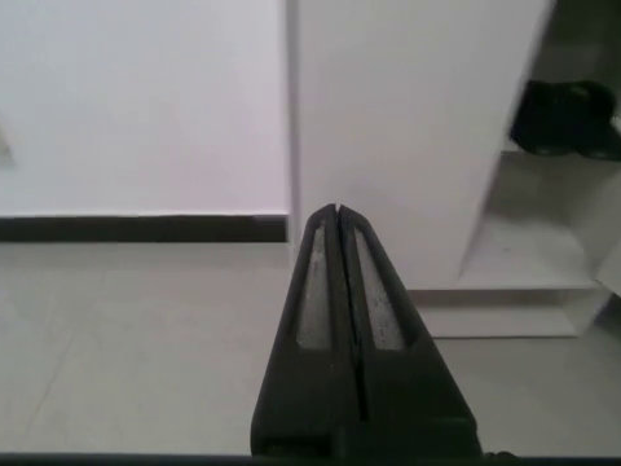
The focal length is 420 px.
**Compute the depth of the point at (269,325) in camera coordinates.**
Approximately 68.4 cm.

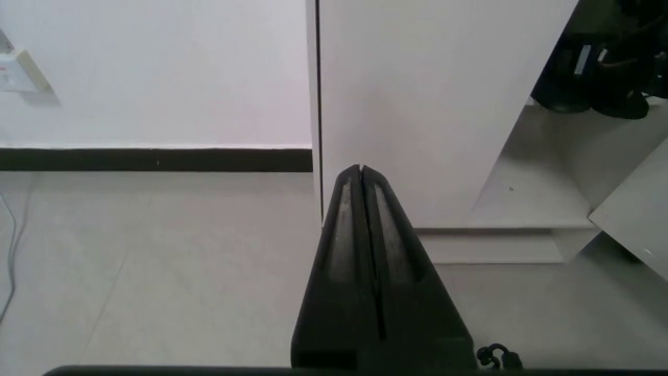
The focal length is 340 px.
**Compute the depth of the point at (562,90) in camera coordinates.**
Approximately 40.0 cm.

